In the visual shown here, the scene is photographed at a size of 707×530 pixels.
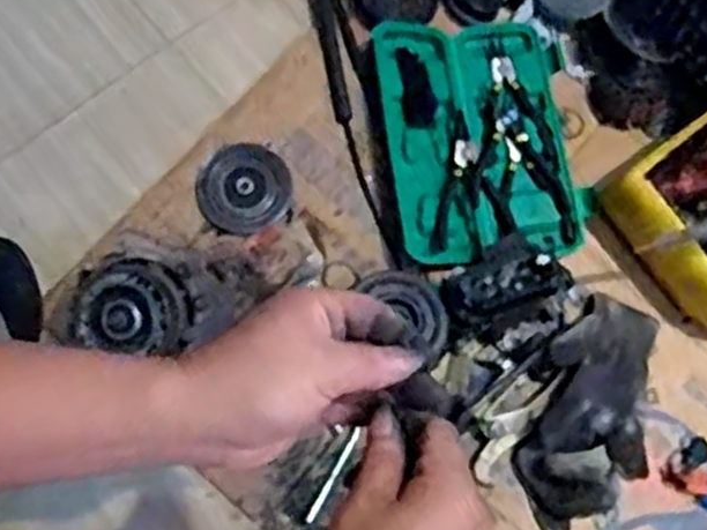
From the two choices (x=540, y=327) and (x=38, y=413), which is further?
(x=540, y=327)

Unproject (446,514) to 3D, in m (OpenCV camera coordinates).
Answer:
(0.042, 0.112, 0.402)

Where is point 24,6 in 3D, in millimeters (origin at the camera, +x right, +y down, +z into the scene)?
(-400, -315, 1061)

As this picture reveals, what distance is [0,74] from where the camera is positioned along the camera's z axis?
3.481 feet

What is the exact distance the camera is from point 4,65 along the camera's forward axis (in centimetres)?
106.0

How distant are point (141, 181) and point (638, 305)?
1.866ft

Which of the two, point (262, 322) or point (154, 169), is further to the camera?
point (154, 169)

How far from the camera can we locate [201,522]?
2.943 feet

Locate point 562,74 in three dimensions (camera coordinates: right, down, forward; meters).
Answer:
(0.246, -0.226, 1.070)

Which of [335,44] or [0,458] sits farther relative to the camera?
[335,44]

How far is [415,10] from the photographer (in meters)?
1.06

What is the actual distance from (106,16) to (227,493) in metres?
0.58

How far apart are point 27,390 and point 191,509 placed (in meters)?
0.53

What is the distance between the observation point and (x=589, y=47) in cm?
108.5

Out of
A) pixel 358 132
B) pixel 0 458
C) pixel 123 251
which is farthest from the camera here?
pixel 358 132

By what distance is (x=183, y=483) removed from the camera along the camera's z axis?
0.90 m

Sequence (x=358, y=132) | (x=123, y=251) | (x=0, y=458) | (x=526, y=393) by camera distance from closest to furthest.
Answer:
(x=0, y=458) < (x=123, y=251) < (x=526, y=393) < (x=358, y=132)

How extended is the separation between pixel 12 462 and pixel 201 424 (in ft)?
0.29

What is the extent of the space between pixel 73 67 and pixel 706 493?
86.4 centimetres

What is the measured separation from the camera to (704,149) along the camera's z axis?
3.213 ft

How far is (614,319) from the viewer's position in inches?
38.47

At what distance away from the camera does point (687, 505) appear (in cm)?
94.9

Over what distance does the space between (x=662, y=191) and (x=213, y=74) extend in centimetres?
51.3
